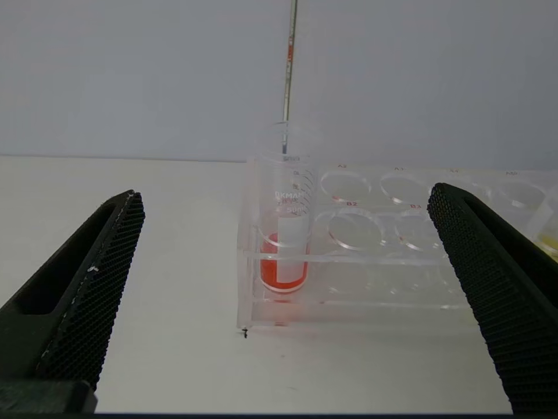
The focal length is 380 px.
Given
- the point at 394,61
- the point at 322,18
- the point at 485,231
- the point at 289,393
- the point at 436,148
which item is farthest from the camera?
the point at 436,148

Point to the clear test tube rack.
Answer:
(376, 256)

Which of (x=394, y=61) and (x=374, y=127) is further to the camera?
(x=374, y=127)

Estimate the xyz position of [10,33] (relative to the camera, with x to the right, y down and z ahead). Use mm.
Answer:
(-205, -135, 277)

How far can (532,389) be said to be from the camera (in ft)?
0.261

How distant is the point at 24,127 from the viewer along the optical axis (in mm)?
332

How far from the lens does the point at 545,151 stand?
0.367 meters

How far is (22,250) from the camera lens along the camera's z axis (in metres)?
0.268

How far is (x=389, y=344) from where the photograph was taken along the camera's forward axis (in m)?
0.233

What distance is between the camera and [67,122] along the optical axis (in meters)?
0.330

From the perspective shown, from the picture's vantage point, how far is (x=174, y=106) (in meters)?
0.323

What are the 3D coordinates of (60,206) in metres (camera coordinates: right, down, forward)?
(-0.182, -0.002, 0.304)

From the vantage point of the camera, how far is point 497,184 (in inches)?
14.28

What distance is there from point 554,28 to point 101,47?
343mm

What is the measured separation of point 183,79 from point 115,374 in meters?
0.224

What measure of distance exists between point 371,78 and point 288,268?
18.8 centimetres

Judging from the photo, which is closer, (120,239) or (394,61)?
(120,239)

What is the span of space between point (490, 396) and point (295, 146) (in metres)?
0.237
